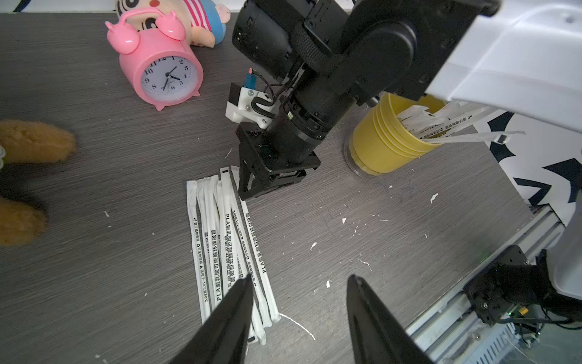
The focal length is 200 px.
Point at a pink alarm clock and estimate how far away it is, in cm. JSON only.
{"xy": [158, 61], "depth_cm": 29.1}
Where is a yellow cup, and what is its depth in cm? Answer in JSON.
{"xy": [380, 147], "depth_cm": 32.9}
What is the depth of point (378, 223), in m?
0.40
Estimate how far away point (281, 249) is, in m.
0.33
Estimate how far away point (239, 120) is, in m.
0.26
